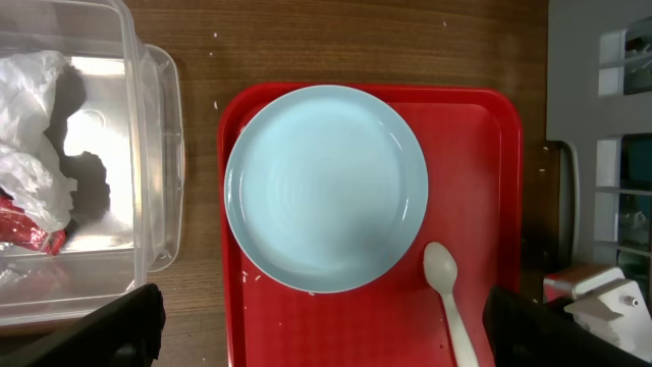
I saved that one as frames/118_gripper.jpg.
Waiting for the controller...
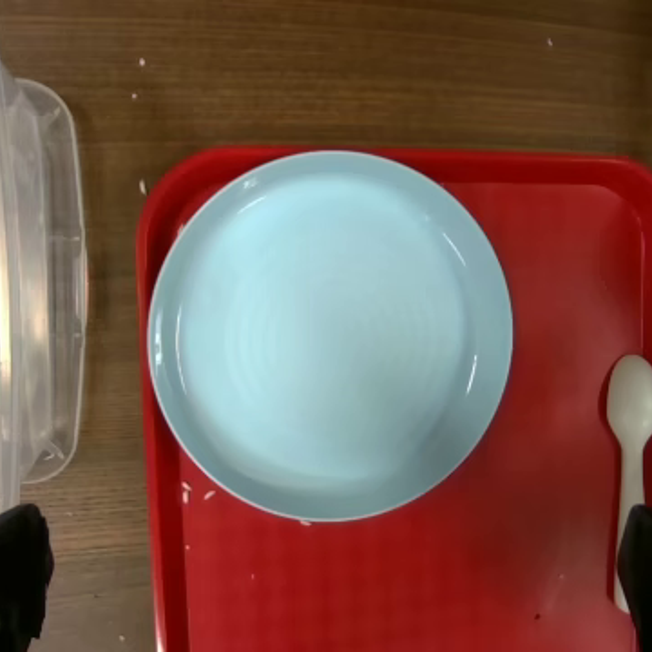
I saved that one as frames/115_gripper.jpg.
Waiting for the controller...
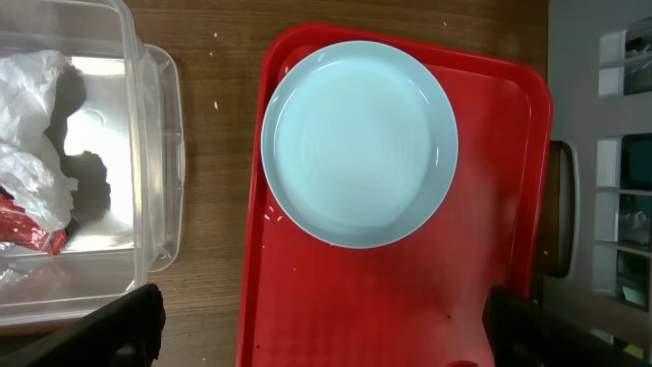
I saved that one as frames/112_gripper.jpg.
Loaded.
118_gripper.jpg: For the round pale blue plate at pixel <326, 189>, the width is 185 millimetres.
